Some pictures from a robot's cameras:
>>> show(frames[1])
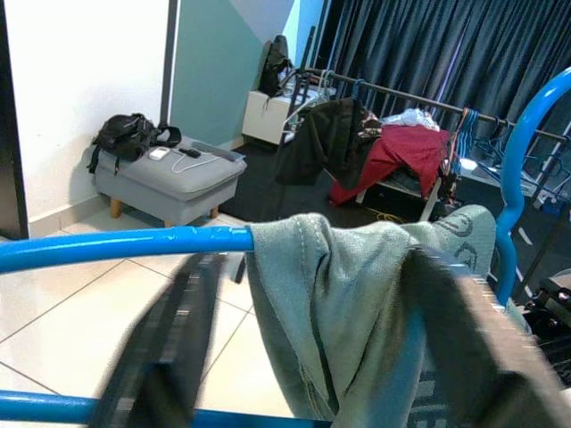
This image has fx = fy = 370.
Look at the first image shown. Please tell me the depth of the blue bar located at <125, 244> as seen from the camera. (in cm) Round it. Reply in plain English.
About 9 cm from the camera.
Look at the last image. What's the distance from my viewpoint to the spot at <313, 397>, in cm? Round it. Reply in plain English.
About 12 cm from the camera.
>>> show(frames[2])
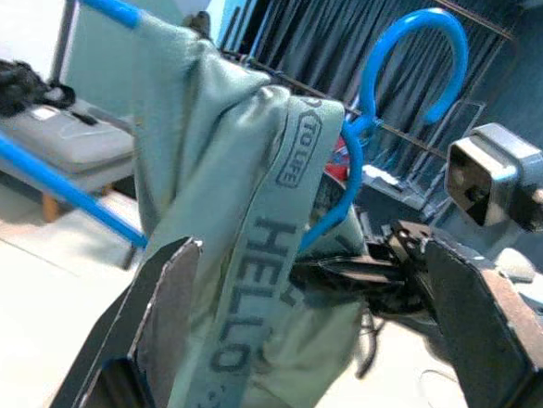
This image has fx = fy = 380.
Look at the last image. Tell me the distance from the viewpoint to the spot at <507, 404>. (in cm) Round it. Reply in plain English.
It's 7 cm away.
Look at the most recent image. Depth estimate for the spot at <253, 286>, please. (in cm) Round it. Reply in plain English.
It's roughly 20 cm from the lens.
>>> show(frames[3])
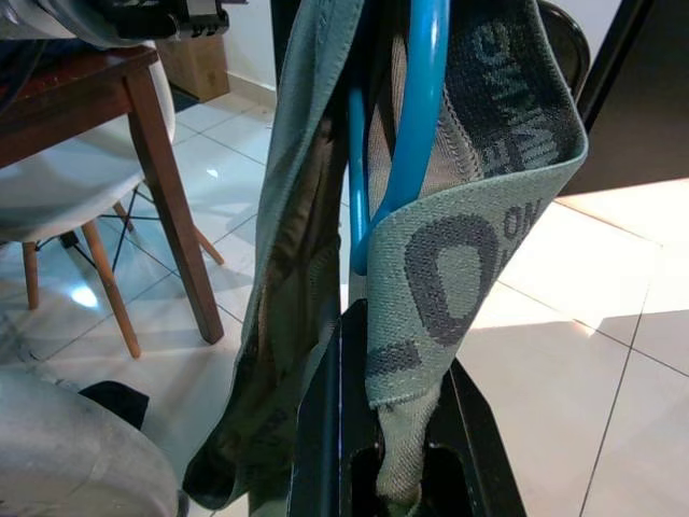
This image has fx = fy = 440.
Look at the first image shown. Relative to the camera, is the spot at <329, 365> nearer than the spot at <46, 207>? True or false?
True.
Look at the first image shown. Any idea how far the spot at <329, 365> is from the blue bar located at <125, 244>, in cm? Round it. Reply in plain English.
approx 7 cm
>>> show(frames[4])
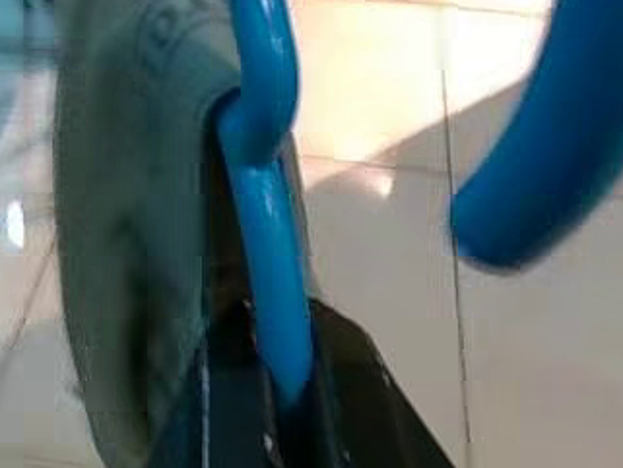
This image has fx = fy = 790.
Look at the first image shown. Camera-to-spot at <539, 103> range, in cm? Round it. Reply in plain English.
Roughly 12 cm from the viewpoint.
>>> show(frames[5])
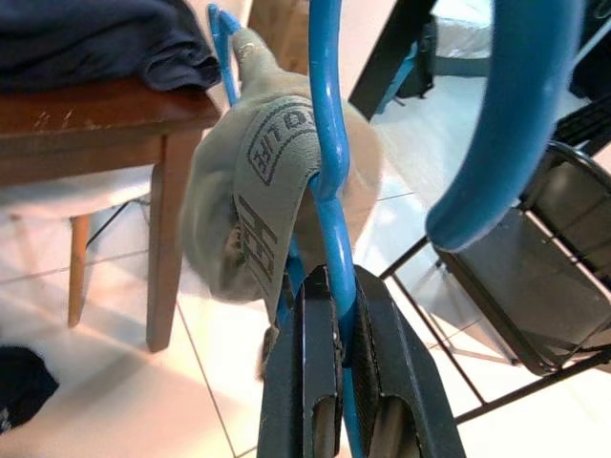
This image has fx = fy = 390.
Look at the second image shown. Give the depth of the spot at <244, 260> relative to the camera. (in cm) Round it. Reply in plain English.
Roughly 20 cm from the viewpoint.
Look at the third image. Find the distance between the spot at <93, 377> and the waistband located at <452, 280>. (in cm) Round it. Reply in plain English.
About 107 cm, straight-line.
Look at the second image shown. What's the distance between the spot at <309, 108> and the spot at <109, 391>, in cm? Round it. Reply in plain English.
About 15 cm.
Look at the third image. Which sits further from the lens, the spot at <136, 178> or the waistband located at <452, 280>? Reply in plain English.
Looks like the spot at <136, 178>.
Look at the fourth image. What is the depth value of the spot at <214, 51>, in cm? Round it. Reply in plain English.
It's about 11 cm away.
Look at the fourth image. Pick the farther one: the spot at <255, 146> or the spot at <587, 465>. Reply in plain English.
The spot at <587, 465>, it's more distant.
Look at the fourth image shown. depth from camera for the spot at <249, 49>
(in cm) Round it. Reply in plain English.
Somewhere near 8 cm.
